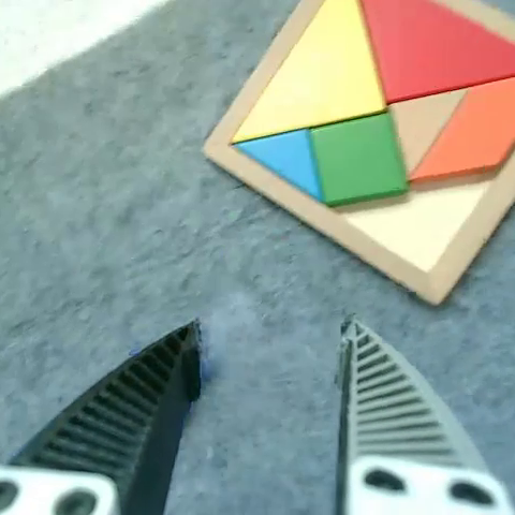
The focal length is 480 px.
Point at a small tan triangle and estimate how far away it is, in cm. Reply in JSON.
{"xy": [426, 122], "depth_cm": 20.2}
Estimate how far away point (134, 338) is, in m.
0.233
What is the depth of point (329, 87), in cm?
21.0
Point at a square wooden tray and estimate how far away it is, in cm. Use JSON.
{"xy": [426, 283], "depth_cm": 19.8}
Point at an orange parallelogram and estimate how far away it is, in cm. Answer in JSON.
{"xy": [485, 122], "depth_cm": 19.7}
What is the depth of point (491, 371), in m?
0.200
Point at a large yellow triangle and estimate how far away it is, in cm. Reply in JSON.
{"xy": [329, 81], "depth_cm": 21.0}
